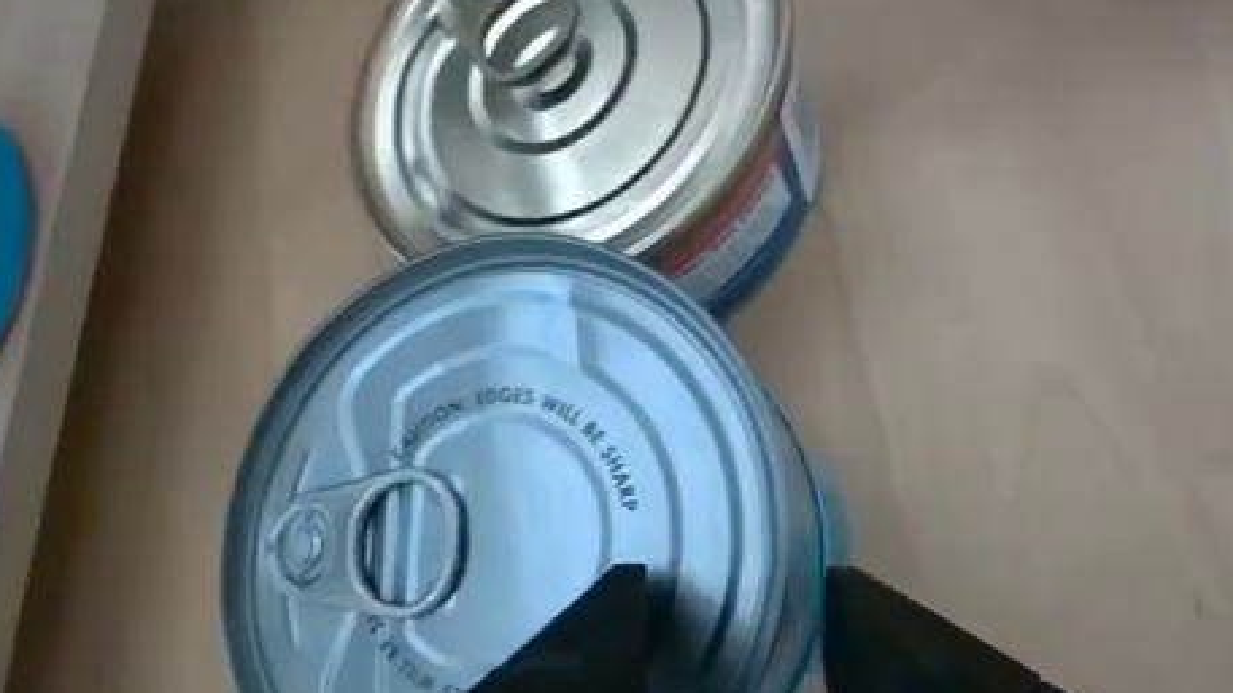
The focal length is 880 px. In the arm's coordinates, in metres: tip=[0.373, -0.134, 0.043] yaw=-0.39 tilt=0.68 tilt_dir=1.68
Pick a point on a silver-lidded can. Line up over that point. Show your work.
Silver-lidded can: at (524, 524)
Where the gripper would land: (719, 618)
Gap right in the picture ≈ -0.023 m
Gap up in the picture ≈ 0.011 m
Picture right, in the arm's axes = (cos(yaw), sin(yaw)) = (cos(-0.39), sin(-0.39)) = (0.925, -0.380)
Picture up, in the arm's axes = (-sin(yaw), cos(yaw)) = (0.380, 0.925)
Move = gap right × picture right + gap up × picture up = -0.023 × (0.925, -0.380) + 0.011 × (0.380, 0.925) = (-0.017, 0.019) m
Target = tip + move = (0.373, -0.134) + (-0.017, 0.019) = (0.356, -0.115) m
Distance to move = √((-0.017)² + 0.019²) = 0.025 m
Lined up already (within 0.02 m)? 0.025 ≥ 0.02, so no
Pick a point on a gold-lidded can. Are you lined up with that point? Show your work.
Gold-lidded can: at (576, 95)
Where the gripper would land: (719, 618)
Gap right in the picture ≈ -0.019 m
Gap up in the picture ≈ 0.079 m
Picture right, in the arm's axes = (cos(yaw), sin(yaw)) = (cos(-0.39), sin(-0.39)) = (0.925, -0.380)
Picture up, in the arm's axes = (-sin(yaw), cos(yaw)) = (0.380, 0.925)
Move = gap right × picture right + gap up × picture up = -0.019 × (0.925, -0.380) + 0.079 × (0.380, 0.925) = (0.012, 0.080) m
Target = tip + move = (0.373, -0.134) + (0.012, 0.080) = (0.385, -0.054) m
Distance to move = √(0.012² + 0.080²) = 0.081 m
Lined up (within 0.02 m)? 0.081 ≥ 0.02, so no
